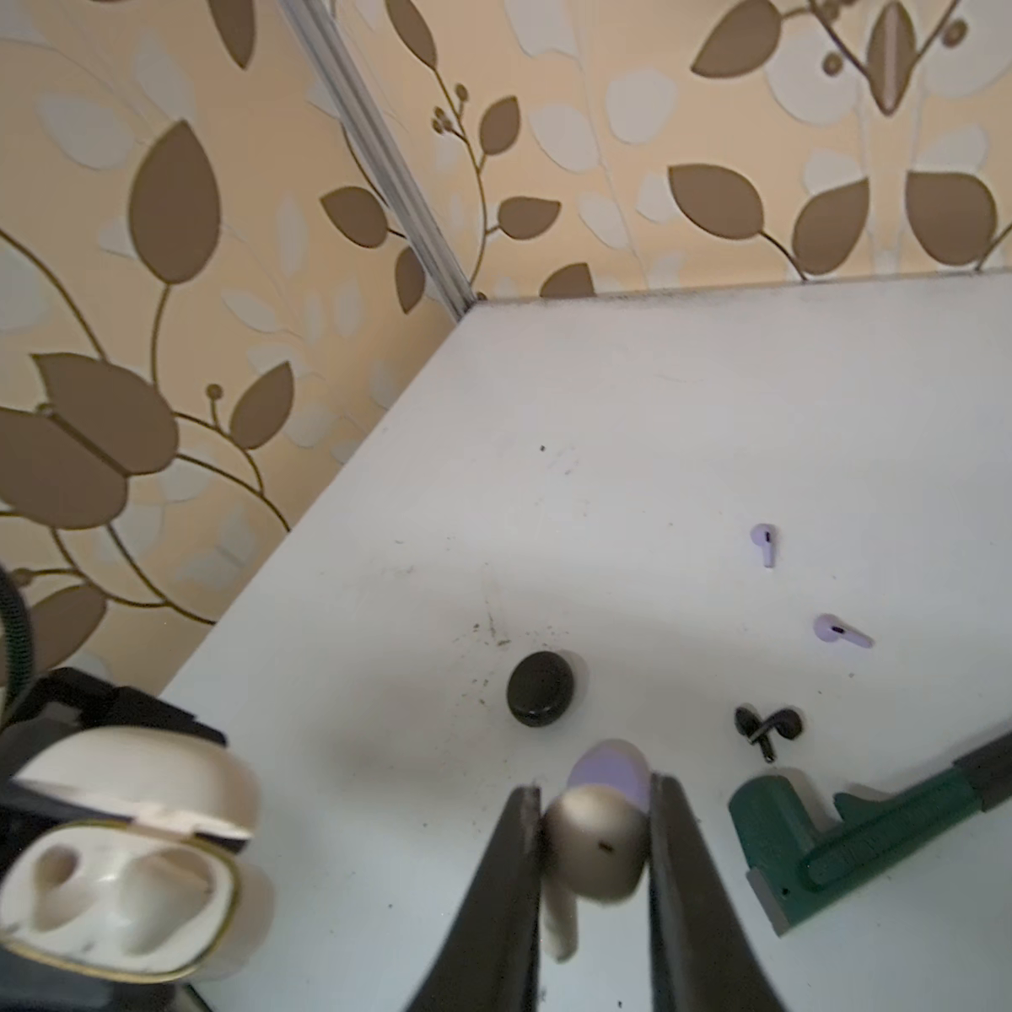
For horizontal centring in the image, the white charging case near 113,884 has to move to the right.
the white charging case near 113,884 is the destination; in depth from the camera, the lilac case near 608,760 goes closer
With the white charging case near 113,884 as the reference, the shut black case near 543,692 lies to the right in the picture.
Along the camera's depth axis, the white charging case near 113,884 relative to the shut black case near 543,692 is closer.
